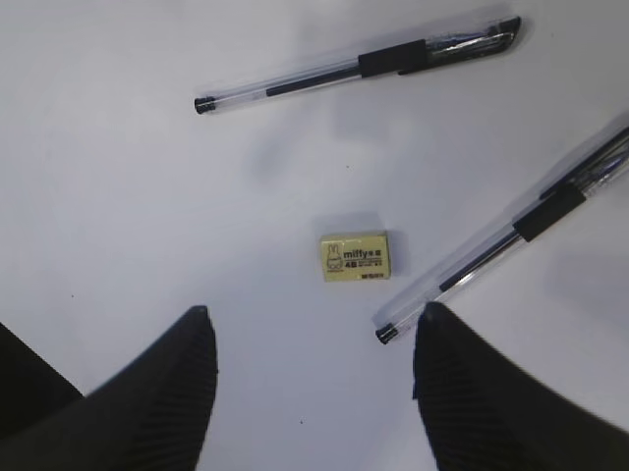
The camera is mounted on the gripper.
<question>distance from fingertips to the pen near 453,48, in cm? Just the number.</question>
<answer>14.4</answer>
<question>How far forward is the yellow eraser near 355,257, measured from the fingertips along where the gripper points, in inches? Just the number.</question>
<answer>3.9</answer>
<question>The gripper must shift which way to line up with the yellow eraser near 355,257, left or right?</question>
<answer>right</answer>
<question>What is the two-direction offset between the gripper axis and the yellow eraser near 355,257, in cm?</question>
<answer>right by 2.2, down by 3.9</answer>
